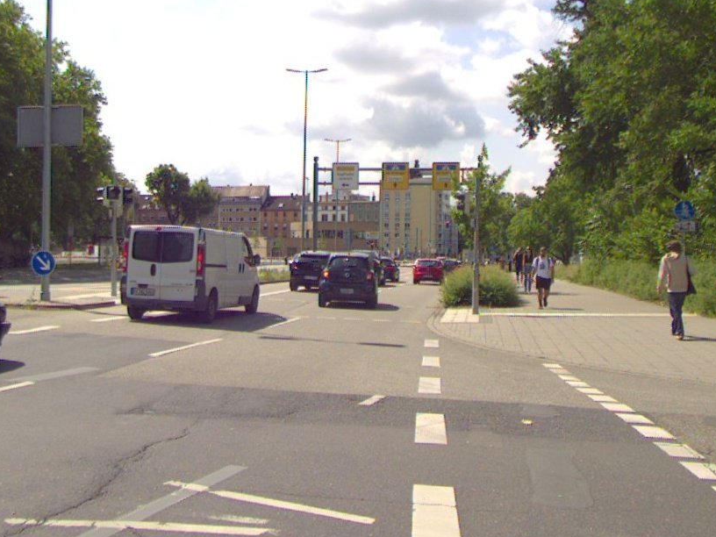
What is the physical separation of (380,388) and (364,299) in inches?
604

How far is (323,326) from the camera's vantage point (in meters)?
17.0

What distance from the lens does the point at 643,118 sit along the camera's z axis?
27.6m

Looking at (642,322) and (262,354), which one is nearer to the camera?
(262,354)

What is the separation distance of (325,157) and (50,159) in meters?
18.0

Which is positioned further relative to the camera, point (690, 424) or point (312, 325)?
point (312, 325)

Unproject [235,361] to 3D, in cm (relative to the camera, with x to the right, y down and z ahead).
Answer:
(-163, 117, 1129)

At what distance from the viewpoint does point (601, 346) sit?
48.7ft

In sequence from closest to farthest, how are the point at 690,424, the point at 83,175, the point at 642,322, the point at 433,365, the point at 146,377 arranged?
the point at 690,424 < the point at 146,377 < the point at 433,365 < the point at 642,322 < the point at 83,175

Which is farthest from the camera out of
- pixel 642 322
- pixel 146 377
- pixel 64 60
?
pixel 64 60

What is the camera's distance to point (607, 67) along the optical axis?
2799 centimetres

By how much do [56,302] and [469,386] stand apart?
504 inches

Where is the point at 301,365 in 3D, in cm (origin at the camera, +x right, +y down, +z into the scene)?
(-74, 117, 1091)

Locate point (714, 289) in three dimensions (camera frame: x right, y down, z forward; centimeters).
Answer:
(830, 45, 2182)

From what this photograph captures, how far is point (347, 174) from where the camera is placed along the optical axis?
5790 centimetres

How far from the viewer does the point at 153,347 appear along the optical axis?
40.3 ft

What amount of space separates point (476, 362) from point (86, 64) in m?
47.4

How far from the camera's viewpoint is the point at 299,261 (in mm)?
32456

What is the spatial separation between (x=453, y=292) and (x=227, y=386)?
18076mm

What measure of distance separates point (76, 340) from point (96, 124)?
55.6 meters

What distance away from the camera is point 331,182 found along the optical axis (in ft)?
190

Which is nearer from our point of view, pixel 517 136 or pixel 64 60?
pixel 517 136

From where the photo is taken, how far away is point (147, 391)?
8531 mm
